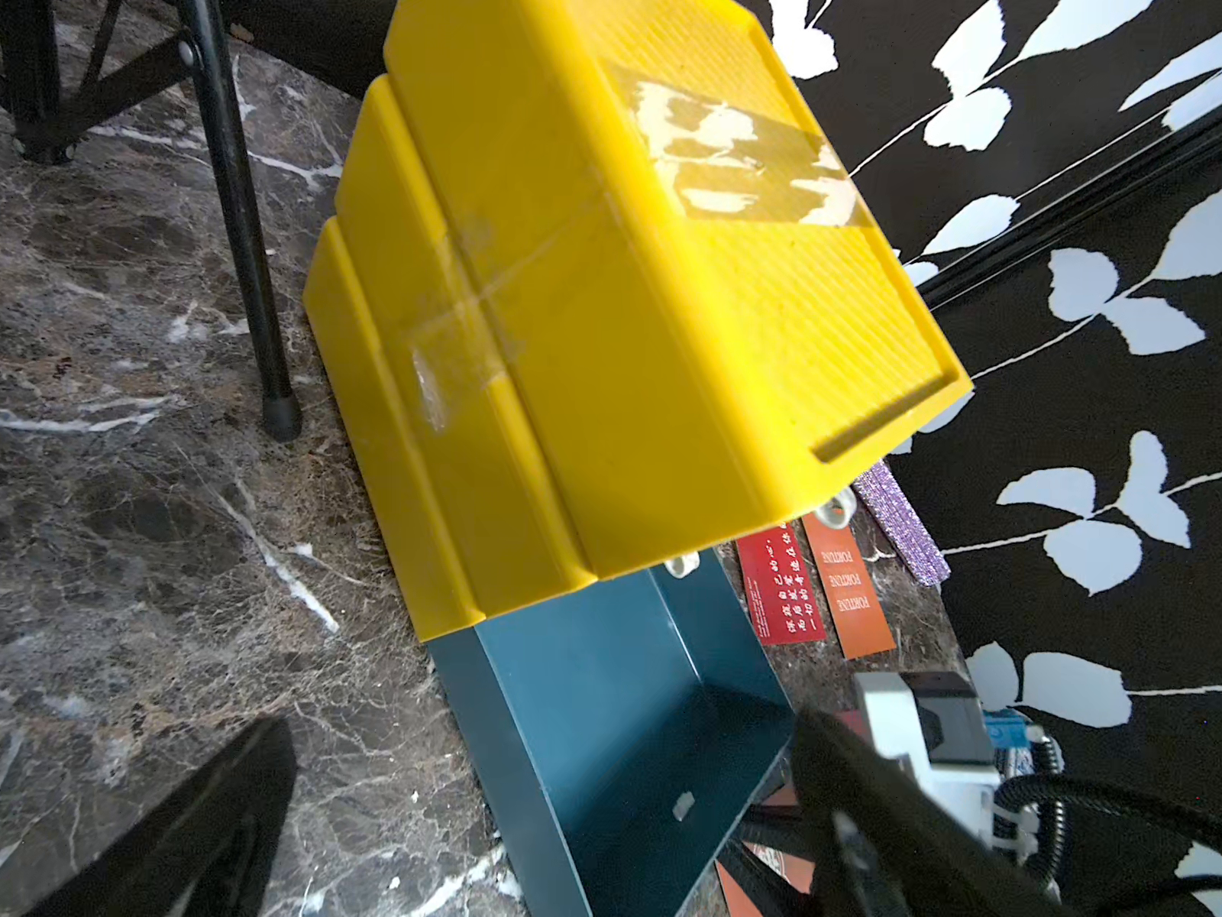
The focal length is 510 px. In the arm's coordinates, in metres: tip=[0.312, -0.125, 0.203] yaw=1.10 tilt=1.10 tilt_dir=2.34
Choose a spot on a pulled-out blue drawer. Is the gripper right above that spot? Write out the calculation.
Pulled-out blue drawer: pixel (616, 698)
Going straight down, the gripper lands at: (309, 757)
Gap right in the image ≈ 0.180 m
Gap up in the image ≈ 0.032 m
Image right, in the arm's axes = (cos(yaw), sin(yaw)) = (cos(1.10), sin(1.10)) = (0.454, 0.891)
Image up, in the arm's axes = (-sin(yaw), cos(yaw)) = (-0.891, 0.454)
Move = gap right * image right + gap up * image up = 0.180 * (0.454, 0.891) + 0.032 * (-0.891, 0.454) = (0.053, 0.175) m
New position = tip + move = (0.312, -0.125) + (0.053, 0.175) = (0.365, 0.050) m
Distance to move = sqrt(0.053^2 + 0.175^2) = 0.183 m
Lined up (within 0.02 m)? 0.183 >= 0.02, so no
